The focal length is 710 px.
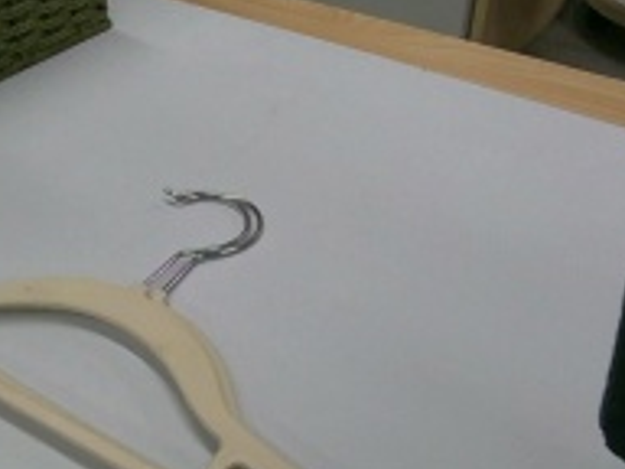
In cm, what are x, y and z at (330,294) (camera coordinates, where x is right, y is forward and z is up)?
(0.7, 30.7, -2.6)

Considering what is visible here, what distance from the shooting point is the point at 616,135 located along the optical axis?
40.7 centimetres

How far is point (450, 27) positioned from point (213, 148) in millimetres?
1284

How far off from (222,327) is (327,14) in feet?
1.196

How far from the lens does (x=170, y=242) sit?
1.082ft

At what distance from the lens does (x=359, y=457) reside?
24.5 centimetres

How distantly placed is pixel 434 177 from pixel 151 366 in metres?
0.180

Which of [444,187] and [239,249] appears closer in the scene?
[239,249]

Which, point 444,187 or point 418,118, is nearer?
point 444,187

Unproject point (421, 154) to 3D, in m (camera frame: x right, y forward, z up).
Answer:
(0.056, 0.391, 0.042)

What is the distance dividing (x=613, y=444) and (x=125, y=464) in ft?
0.584

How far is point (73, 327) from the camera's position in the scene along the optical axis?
286mm

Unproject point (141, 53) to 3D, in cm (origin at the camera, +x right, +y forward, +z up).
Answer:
(-11.9, 48.1, 12.5)

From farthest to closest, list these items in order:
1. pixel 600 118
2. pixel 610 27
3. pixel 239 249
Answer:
pixel 610 27 > pixel 600 118 > pixel 239 249

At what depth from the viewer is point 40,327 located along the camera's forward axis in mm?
285

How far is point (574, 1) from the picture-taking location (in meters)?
2.047

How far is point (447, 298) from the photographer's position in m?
0.307

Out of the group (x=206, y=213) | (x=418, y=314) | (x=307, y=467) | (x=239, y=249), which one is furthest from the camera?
(x=206, y=213)

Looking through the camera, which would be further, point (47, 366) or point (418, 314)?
point (418, 314)

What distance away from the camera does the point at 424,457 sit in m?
0.247

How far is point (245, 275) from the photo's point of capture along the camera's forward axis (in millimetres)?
314

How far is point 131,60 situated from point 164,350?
0.266 meters

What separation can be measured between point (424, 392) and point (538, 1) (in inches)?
67.59
